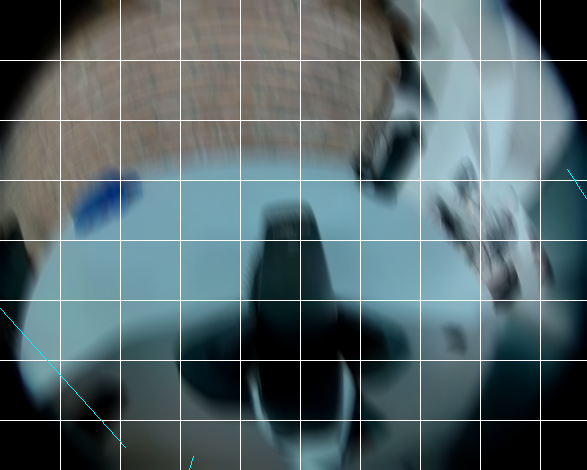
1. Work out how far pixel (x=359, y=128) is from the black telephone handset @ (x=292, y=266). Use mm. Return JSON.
{"answer_mm": 634}
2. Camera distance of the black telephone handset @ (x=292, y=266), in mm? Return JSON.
{"answer_mm": 96}
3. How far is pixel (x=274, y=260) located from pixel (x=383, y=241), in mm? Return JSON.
{"answer_mm": 238}
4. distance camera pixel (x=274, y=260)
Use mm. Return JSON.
{"answer_mm": 99}
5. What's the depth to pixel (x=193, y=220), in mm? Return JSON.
{"answer_mm": 210}
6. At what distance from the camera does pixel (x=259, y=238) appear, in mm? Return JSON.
{"answer_mm": 207}
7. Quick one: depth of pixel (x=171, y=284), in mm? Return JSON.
{"answer_mm": 138}
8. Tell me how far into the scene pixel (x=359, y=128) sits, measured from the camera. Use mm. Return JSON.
{"answer_mm": 453}
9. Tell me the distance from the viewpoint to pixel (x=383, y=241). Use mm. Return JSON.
{"answer_mm": 243}
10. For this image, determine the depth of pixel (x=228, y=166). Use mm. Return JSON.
{"answer_mm": 347}
